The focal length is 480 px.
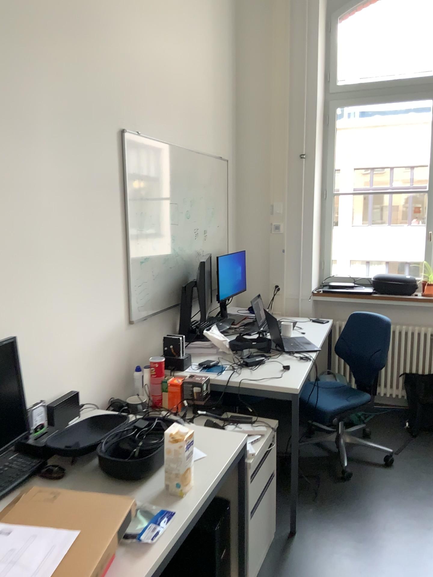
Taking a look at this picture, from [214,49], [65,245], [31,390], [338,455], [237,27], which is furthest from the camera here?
[237,27]

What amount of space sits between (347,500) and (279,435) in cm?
69

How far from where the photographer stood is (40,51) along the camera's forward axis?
6.18 feet

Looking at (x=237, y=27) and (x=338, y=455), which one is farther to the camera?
(x=237, y=27)

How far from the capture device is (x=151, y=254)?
2771mm

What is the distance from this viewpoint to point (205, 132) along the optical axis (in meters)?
3.46

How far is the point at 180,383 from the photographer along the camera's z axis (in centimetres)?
244

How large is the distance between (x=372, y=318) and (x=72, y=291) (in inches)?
82.3

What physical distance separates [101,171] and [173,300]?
1.04 m

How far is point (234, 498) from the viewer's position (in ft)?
6.50

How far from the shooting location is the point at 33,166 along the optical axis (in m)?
1.88

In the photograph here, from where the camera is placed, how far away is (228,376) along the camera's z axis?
8.19 feet

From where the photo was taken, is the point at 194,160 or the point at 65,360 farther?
the point at 194,160

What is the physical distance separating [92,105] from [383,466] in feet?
8.81

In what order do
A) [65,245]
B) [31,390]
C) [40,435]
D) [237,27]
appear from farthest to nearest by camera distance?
[237,27], [65,245], [31,390], [40,435]

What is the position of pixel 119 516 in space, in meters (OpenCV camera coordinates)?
(-0.24, 0.57, 1.18)

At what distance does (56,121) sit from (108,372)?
1.23 m

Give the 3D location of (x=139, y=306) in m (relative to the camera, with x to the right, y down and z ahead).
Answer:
(-0.42, 0.14, 2.69)

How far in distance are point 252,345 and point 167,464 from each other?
155cm

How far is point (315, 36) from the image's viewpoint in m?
3.81

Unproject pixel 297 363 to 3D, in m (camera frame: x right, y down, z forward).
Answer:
(0.47, 0.46, 2.73)

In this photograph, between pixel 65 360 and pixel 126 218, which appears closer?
pixel 65 360

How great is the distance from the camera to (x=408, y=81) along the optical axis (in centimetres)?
377
